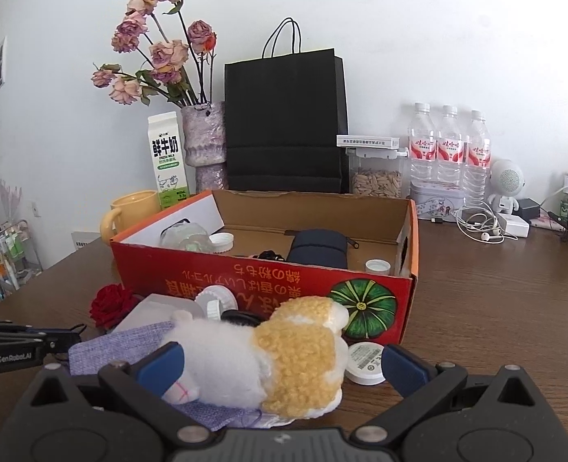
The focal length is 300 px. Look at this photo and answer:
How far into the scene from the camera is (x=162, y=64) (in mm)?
524

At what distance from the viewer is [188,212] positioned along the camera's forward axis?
455 mm

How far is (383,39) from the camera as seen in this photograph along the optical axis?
21.85 inches

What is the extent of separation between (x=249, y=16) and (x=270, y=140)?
0.36m

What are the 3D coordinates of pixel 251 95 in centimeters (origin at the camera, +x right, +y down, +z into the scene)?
(-6.7, -29.1, 60.0)

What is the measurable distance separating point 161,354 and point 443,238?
1.517 feet

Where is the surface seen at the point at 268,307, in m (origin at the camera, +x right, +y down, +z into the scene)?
(-0.013, 0.067, 0.261)

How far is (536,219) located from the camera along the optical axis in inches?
19.98

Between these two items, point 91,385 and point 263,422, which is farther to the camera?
point 263,422

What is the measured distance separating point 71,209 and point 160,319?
1.26 meters

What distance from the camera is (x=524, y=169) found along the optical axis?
529 millimetres

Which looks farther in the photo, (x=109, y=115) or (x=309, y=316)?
(x=109, y=115)

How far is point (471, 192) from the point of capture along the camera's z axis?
0.56 m

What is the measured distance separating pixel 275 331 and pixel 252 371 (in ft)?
0.09

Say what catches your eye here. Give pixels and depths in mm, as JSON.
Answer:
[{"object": "plush sheep", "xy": [266, 358], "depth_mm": 149}]

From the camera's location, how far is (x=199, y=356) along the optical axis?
154 mm

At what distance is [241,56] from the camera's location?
2.211ft

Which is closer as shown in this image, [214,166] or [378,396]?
[378,396]
